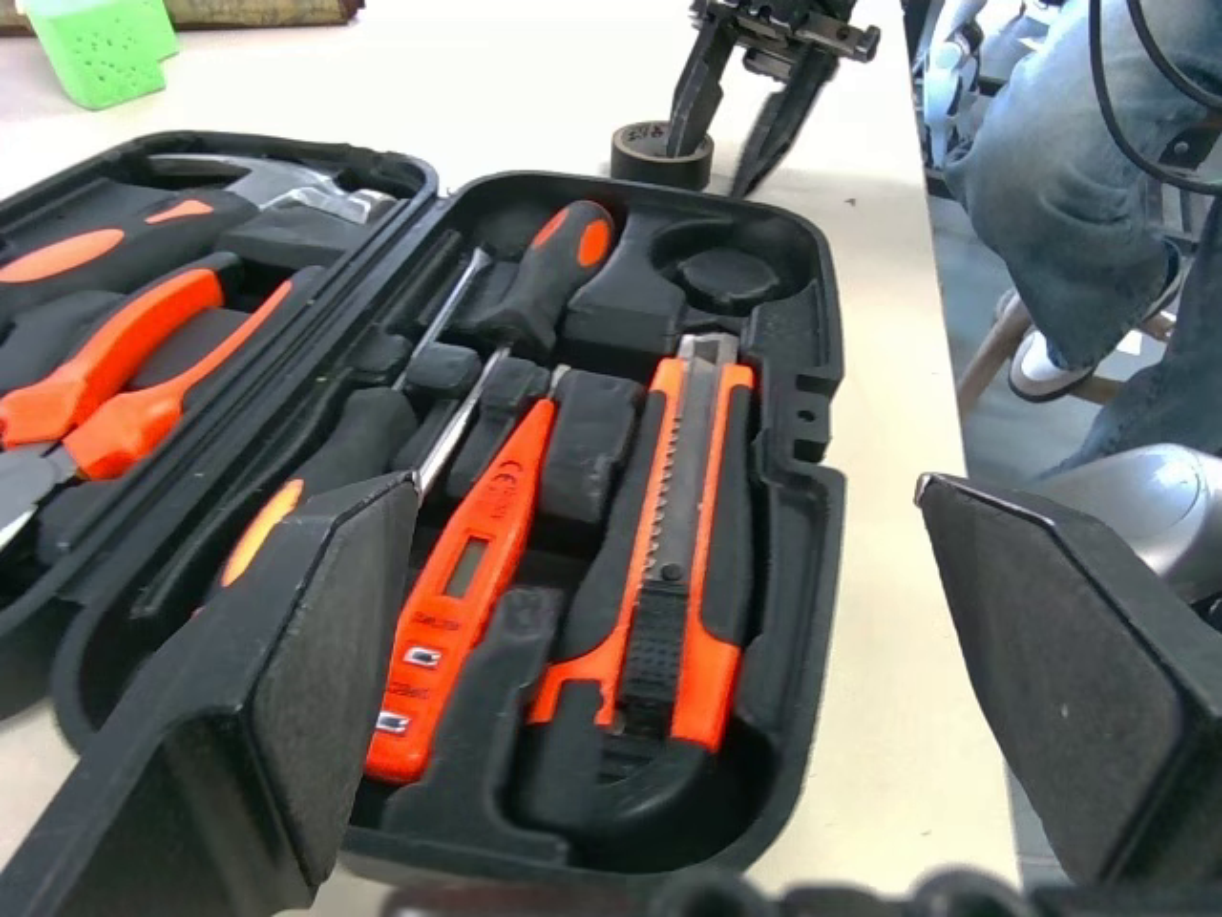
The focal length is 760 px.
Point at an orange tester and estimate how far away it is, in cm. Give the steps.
Location: (470, 595)
Edge pixels: (420, 570), (495, 603)
Span in pixels = sqrt((495 - 420)**2 + (603 - 570)**2) = 82 px
Actual span ~ 1.9 cm
Depth = focal length * actual span / span in pixels = 760 * 1.9 / 82 = 17.6 cm
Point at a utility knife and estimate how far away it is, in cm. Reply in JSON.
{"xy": [669, 556], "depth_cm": 17.1}
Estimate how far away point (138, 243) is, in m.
0.246
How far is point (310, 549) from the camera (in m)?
0.073
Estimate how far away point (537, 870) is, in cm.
11.8
